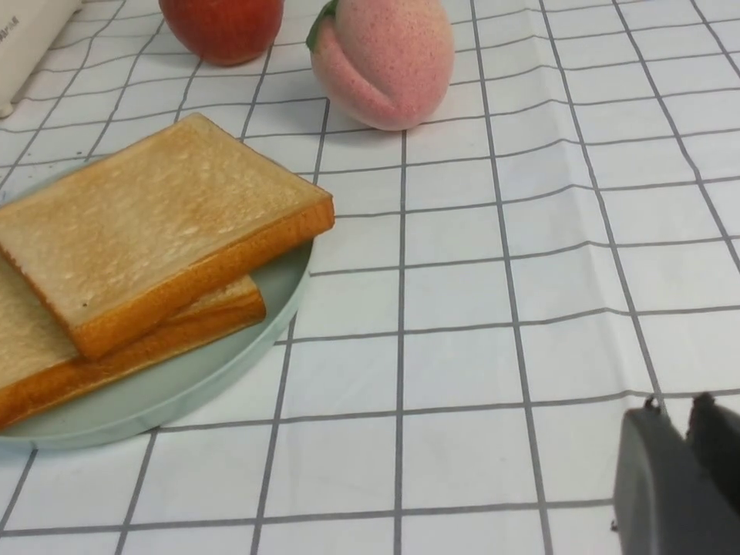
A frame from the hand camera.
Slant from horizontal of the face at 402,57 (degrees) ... 66 deg
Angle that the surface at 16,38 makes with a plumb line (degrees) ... 5 deg
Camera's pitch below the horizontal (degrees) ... 43 deg
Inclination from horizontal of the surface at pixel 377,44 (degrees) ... 58 deg
